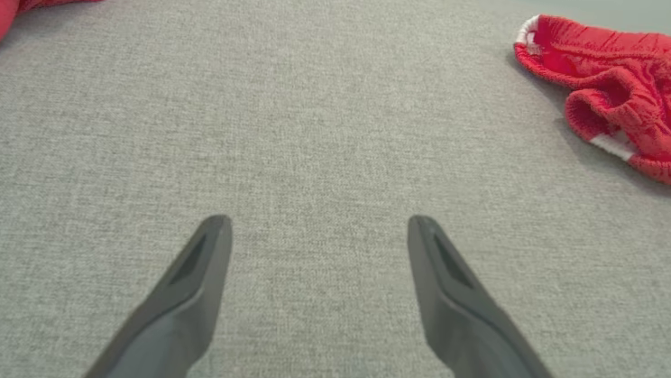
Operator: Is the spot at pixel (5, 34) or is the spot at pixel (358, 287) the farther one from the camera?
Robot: The farther one is the spot at pixel (5, 34).
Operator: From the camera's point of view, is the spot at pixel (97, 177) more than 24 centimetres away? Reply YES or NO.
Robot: NO
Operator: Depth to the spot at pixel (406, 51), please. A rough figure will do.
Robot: Around 28 centimetres.
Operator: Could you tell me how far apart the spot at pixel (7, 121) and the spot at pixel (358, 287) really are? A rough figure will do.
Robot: That's roughly 16 centimetres.
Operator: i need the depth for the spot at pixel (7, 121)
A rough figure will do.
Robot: About 17 centimetres.
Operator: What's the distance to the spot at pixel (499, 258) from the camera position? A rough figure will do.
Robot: It's 18 centimetres away.
